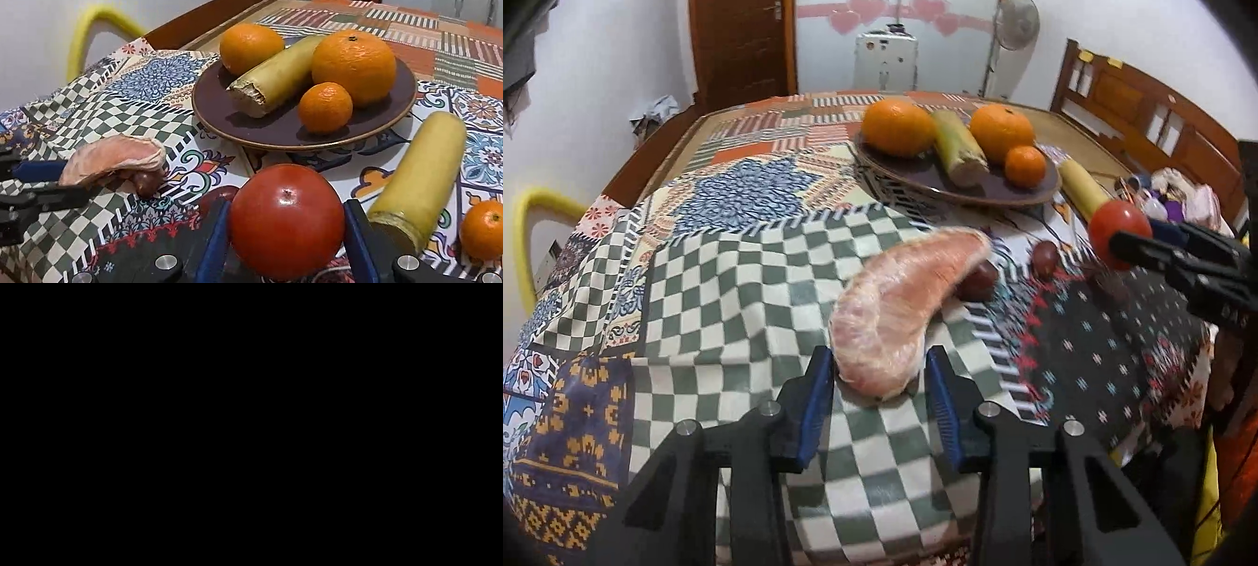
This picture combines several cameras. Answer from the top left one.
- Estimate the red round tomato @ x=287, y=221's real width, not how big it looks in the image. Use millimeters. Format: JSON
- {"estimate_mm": 46}
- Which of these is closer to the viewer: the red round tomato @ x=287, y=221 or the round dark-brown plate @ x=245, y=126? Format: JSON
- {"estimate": "red round tomato"}
